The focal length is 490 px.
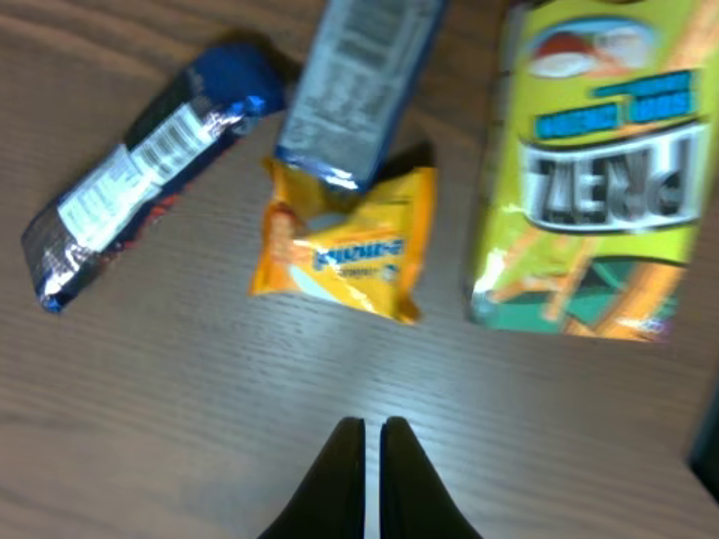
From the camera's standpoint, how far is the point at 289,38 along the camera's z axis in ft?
0.636

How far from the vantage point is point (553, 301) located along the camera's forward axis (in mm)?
189

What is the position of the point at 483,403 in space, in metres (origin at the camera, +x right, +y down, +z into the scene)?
(0.061, 0.066, 0.239)

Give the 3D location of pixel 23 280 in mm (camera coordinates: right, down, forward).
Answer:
(-164, 5, 239)

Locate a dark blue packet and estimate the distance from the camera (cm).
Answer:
(143, 165), 18.6 cm

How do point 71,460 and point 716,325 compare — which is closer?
point 716,325

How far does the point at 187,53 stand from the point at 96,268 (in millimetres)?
98

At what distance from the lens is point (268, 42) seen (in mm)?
195

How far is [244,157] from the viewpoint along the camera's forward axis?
8.29 inches

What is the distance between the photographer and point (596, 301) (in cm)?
18.9

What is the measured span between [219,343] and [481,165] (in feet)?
0.489

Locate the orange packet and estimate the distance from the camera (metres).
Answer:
(342, 249), 0.185 metres

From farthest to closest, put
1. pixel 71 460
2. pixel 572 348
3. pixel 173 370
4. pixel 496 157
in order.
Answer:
pixel 71 460, pixel 173 370, pixel 572 348, pixel 496 157

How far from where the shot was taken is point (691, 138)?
0.538 ft

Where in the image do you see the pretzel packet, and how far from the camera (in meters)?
(611, 165), 0.169 meters

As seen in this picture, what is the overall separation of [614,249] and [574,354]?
67 millimetres

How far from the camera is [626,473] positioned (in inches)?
9.62

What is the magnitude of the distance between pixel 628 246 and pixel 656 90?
0.055m

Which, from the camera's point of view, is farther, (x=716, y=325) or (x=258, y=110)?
(x=716, y=325)

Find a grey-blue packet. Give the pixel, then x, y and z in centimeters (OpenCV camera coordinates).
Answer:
[358,83], at (0.0, -6.7, 17.5)

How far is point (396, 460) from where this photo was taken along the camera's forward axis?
0.073m
